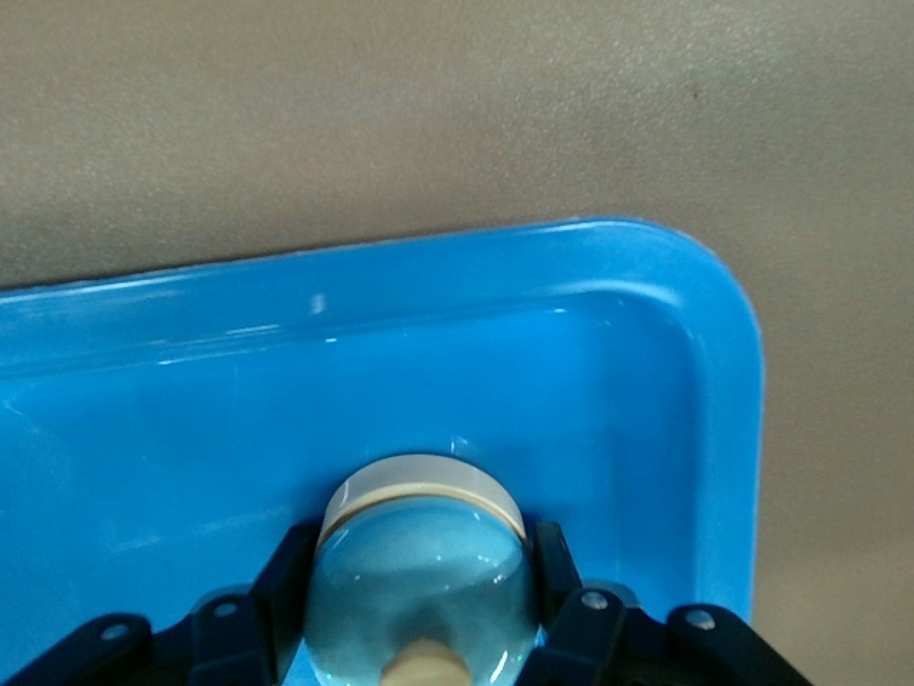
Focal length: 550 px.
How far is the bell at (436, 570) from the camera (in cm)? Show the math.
Physical span ~ 5.2 cm
Endpoints: (313, 570), (531, 570)
Apparent span = 531 - 313 = 218 px
Depth = focal length * physical span / apparent span = 550 * 5.2 / 218 = 13.1 cm
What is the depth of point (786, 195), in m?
0.138
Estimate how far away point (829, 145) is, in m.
0.135
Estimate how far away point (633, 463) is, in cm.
14.8
